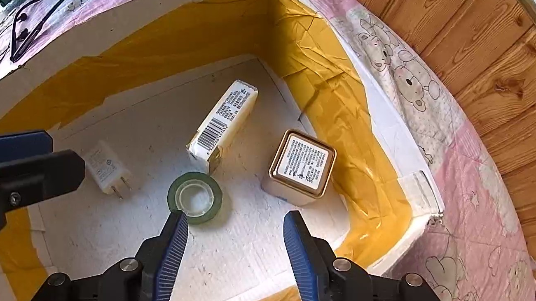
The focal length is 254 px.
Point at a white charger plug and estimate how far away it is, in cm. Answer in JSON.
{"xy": [107, 167], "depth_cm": 20.9}
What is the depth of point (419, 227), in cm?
11.6
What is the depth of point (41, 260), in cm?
17.6
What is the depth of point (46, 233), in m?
0.201
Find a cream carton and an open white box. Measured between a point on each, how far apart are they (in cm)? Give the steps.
Cream carton: pixel (225, 123), depth ≈ 19.3 cm
Open white box: pixel (136, 8), depth ≈ 15.8 cm
Gap across the image ≈ 10.8 cm
Depth gap = 19.3 − 15.8 = 3.5 cm
Total distance = √(gap across the image² + depth gap²) = √(10.8² + 3.5²) = 11.4 cm
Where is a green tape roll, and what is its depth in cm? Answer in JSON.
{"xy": [195, 197], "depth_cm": 22.3}
